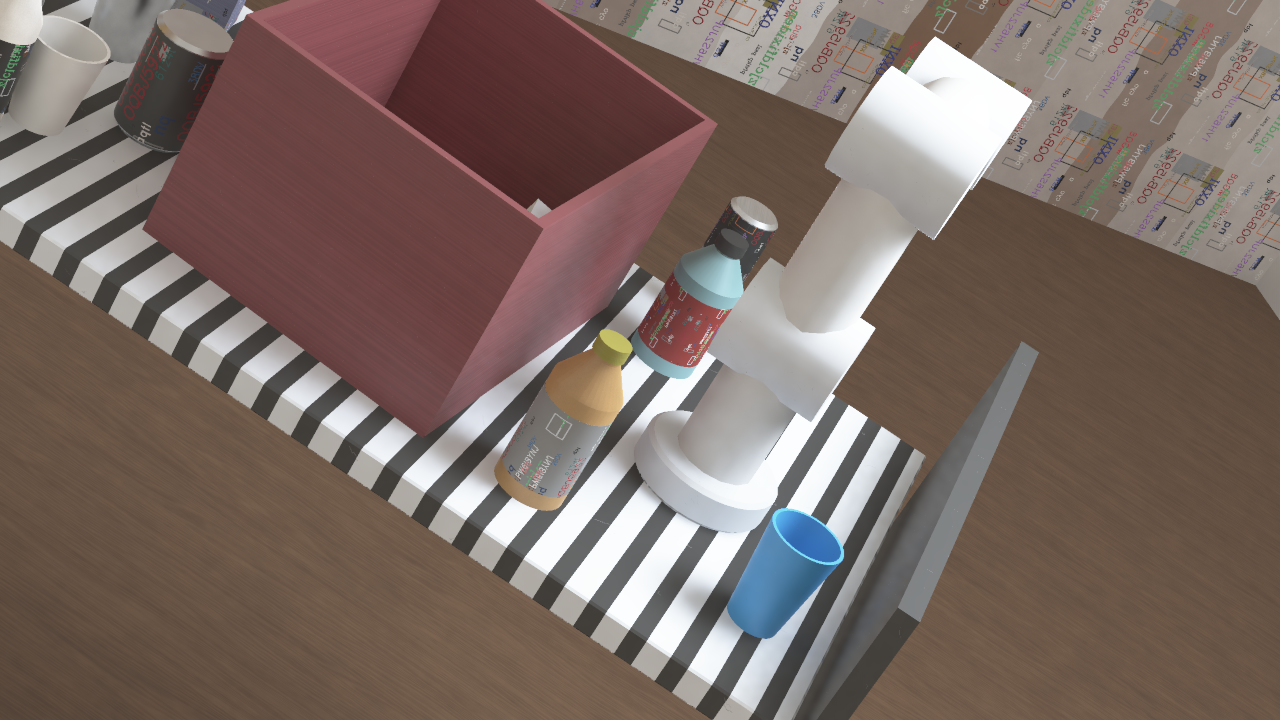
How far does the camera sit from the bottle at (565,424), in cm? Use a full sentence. Measured from the camera, the bottle at (565,424) is 199 centimeters away.
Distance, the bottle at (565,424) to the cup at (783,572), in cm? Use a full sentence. The bottle at (565,424) and the cup at (783,572) are 21 centimeters apart.
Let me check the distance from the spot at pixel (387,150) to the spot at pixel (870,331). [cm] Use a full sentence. Going straight from the spot at pixel (387,150) to the spot at pixel (870,331) covers 44 centimeters.
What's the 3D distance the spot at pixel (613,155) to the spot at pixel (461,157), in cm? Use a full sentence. The real-world distance between the spot at pixel (613,155) and the spot at pixel (461,157) is approximately 16 centimeters.
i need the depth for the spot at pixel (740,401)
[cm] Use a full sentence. The spot at pixel (740,401) has a depth from the camera of 211 centimeters.
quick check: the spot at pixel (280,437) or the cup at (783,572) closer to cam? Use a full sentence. Measured from the camera, the closer of the spot at pixel (280,437) and the cup at (783,572) is the cup at (783,572).
